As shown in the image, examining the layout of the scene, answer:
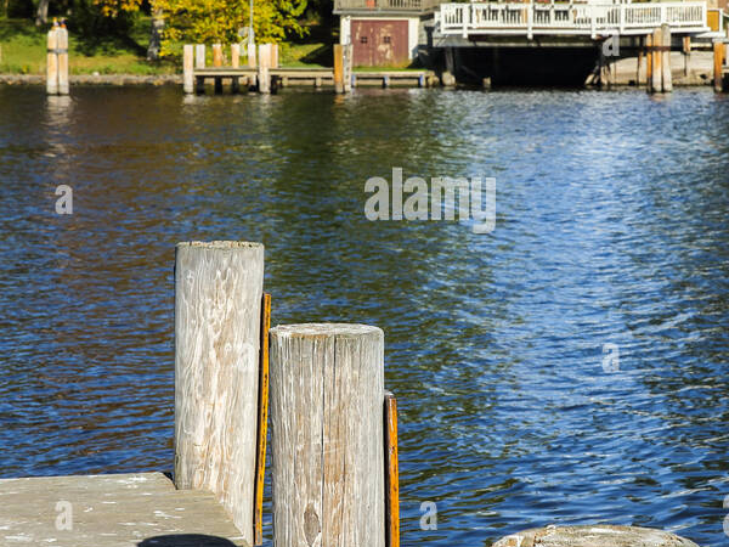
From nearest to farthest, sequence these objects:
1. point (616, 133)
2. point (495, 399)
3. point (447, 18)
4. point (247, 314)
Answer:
point (247, 314)
point (495, 399)
point (616, 133)
point (447, 18)

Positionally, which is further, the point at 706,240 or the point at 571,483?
the point at 706,240

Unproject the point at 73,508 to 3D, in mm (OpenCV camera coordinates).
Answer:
(-1639, 1325, 9499)

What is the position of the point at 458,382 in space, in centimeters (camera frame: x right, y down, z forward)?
(101, 116, 1781)

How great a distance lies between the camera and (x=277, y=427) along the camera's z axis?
6877mm

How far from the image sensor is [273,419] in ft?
22.7

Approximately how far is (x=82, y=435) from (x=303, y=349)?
29.7 feet

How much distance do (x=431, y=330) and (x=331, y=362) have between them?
13995mm

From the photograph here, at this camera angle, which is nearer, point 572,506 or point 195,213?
point 572,506

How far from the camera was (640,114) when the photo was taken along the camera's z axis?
2253 inches

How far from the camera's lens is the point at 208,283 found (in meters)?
9.39

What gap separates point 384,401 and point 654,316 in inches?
610

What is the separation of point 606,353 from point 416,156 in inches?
947

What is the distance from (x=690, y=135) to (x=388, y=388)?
32.9 m

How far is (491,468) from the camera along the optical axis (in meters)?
14.4

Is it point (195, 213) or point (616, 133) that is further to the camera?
point (616, 133)

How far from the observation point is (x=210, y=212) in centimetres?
3238

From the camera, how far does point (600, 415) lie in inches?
642

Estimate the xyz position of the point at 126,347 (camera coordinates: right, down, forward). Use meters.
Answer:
(-2.78, 0.86, 19.66)

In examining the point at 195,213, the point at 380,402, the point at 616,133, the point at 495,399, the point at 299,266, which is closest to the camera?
the point at 380,402

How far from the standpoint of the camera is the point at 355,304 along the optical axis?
22246 mm

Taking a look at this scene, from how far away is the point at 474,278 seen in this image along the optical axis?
2478cm

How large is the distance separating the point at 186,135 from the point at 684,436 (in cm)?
3498
